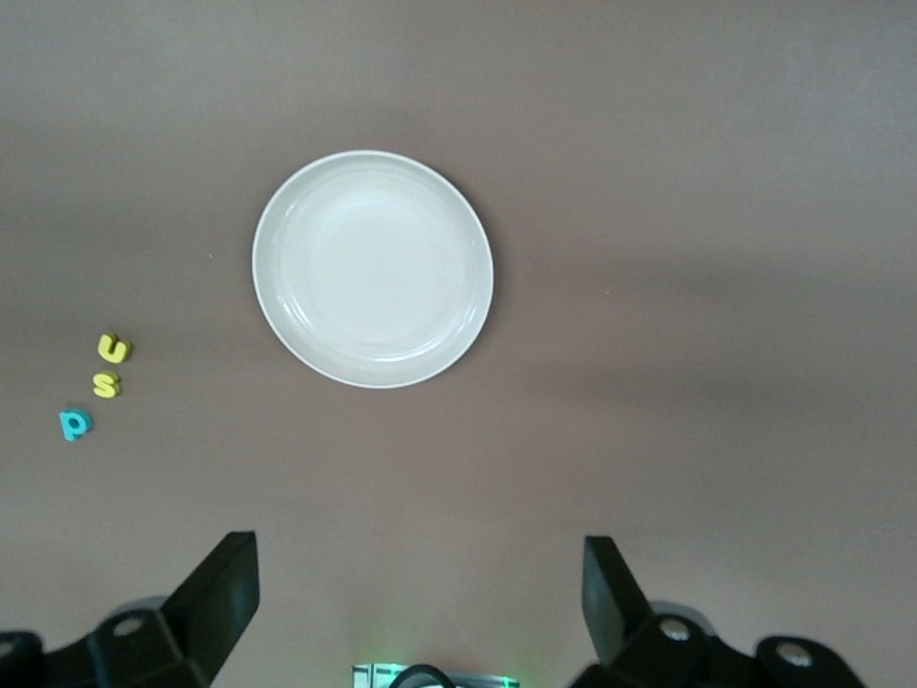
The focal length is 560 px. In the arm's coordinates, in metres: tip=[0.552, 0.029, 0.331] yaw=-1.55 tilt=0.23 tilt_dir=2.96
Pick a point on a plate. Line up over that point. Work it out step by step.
Plate: pixel (374, 264)
Where the gripper would land: (463, 288)
Gap right in the image ≈ -0.075 m
Gap up in the image ≈ 0.020 m
Image right, in the arm's axes = (cos(yaw), sin(yaw)) = (cos(-1.55), sin(-1.55)) = (0.021, -1.000)
Image up, in the arm's axes = (-sin(yaw), cos(yaw)) = (1.000, 0.021)
Move = gap right × image right + gap up × image up = -0.075 × (0.021, -1.000) + 0.020 × (1.000, 0.021) = (0.018, 0.075) m
Target = tip + move = (0.552, 0.029) + (0.018, 0.075) = (0.570, 0.104) m
Distance to move = √(0.018² + 0.075²) = 0.077 m
Lined up before moving (within 0.02 m)? 0.077 ≥ 0.02, so no
